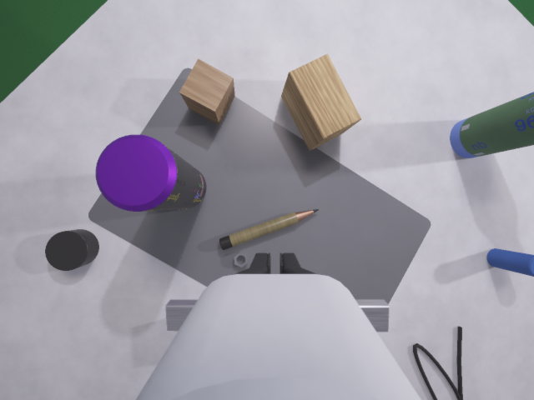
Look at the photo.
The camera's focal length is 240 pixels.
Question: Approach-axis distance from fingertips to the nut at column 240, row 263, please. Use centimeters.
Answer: 11.8

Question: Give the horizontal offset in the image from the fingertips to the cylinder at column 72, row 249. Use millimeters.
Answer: 221 to the left

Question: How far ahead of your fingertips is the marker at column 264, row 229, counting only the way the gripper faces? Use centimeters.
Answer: 11.6

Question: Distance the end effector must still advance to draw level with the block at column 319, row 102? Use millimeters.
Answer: 99

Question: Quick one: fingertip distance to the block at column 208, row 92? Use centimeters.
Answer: 19.6

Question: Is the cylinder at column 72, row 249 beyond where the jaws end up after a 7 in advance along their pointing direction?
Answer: No

